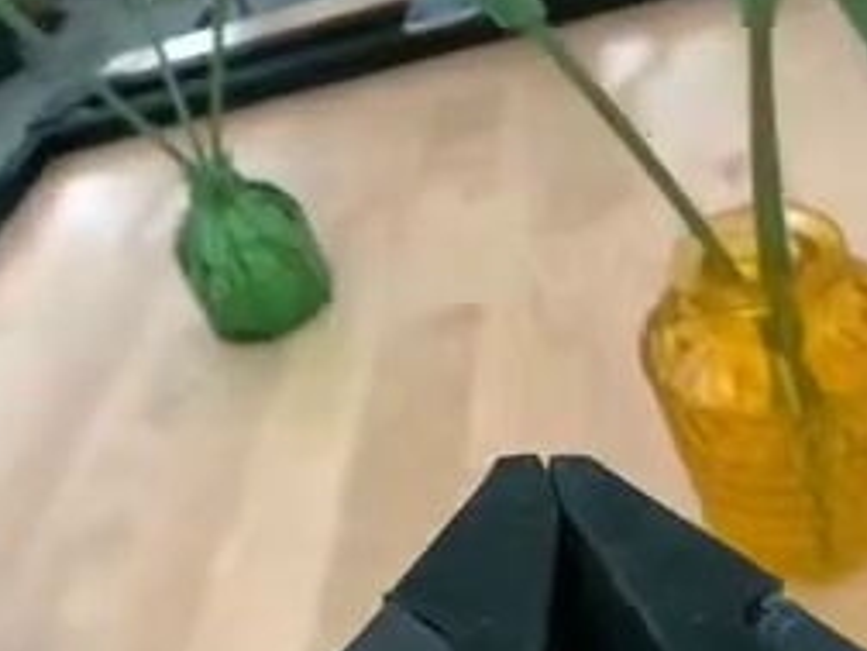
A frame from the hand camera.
**Question:** Taking error as where the robot ended minus where it should be, in image x increasing rightward: if it should be at the green vase at (245, 246) but ended at the stem at (545, 39), is the error positive or negative?
**Answer:** positive

**Question:** To crop this photo so the stem at (545, 39) is cut out but the green vase at (245, 246) stays in, which side should be trimmed: right or left?
**Answer:** right

**Question:** Printing this photo line by line beginning at the top, would the stem at (545, 39) start printing earlier than the green vase at (245, 246)?
**Answer:** yes

**Question:** Should the photographer's focus distance for the stem at (545, 39) be set farther or nearer compared with that for the green vase at (245, 246)?
**Answer:** nearer

